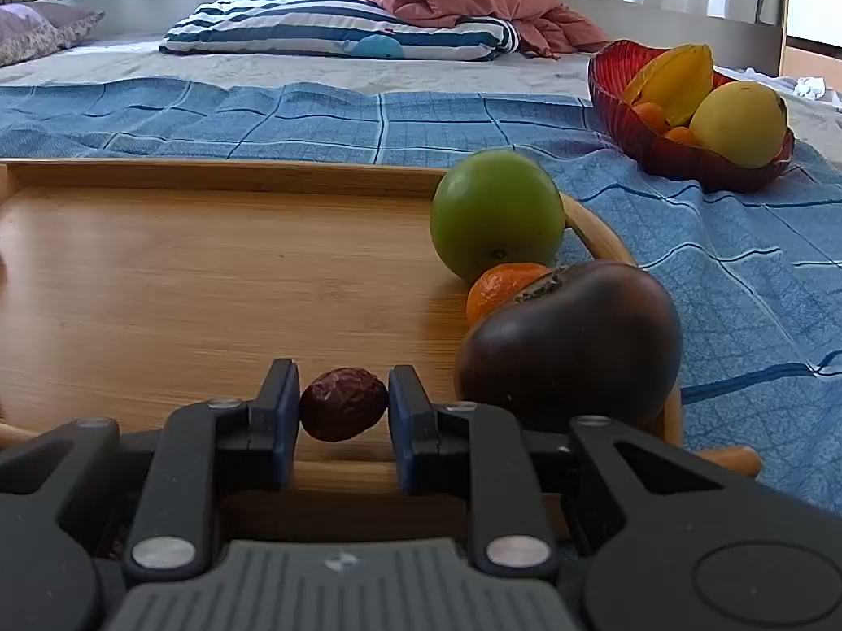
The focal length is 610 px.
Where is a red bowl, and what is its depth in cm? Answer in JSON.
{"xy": [615, 65], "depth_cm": 55.7}
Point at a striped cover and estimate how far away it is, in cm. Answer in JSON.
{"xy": [271, 20], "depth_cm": 116.0}
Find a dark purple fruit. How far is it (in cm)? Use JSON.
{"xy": [343, 402], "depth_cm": 13.7}
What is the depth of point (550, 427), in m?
0.140
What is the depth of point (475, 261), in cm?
24.3
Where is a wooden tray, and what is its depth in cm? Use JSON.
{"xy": [127, 289], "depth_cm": 25.2}
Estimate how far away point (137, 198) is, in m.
0.353
